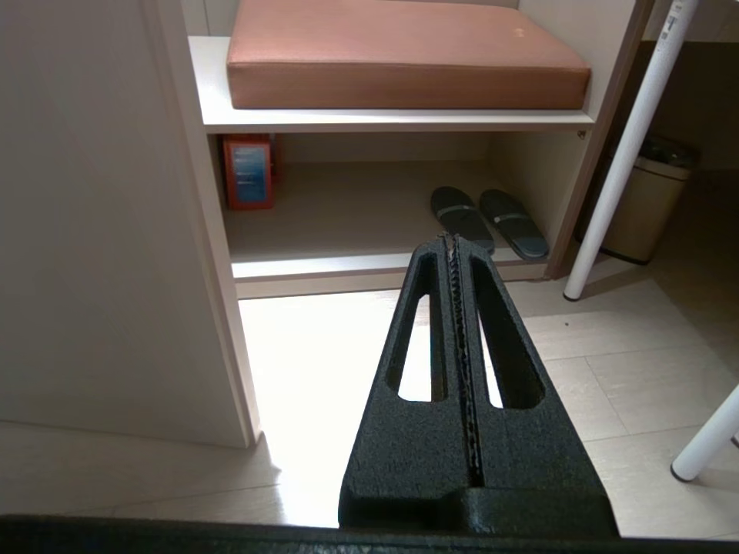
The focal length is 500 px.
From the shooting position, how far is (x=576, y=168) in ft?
3.488

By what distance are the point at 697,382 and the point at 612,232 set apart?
1.488 feet

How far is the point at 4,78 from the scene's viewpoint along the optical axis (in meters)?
0.491

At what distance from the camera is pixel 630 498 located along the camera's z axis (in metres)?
0.827

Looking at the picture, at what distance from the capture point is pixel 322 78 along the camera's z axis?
915 mm

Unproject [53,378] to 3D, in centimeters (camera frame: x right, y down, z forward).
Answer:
(-48.1, 15.6, 79.0)

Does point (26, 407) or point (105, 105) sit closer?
point (105, 105)

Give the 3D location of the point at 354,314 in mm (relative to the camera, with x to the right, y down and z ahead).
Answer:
(-32, 86, 1143)

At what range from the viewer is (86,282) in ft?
2.138

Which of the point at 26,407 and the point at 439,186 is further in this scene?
the point at 439,186

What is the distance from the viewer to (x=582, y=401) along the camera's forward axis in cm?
97.5

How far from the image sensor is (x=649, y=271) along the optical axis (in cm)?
128.2

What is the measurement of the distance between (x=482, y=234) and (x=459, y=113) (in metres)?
0.345

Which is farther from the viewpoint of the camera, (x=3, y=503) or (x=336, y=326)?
(x=336, y=326)

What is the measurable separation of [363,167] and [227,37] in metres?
0.478

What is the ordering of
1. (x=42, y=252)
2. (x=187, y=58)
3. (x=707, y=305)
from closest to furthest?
(x=187, y=58) → (x=42, y=252) → (x=707, y=305)

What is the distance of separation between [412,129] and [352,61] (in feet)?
0.531

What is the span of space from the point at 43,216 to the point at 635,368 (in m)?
1.076

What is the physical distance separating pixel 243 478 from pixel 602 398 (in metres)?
0.702

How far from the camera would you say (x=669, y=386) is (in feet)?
3.286

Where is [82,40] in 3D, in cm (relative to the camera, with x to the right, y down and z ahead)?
(-25.5, -21.2, 46.2)

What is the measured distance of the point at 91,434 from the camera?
35.86 inches

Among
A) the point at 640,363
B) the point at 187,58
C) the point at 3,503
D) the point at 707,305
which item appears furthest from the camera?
the point at 707,305
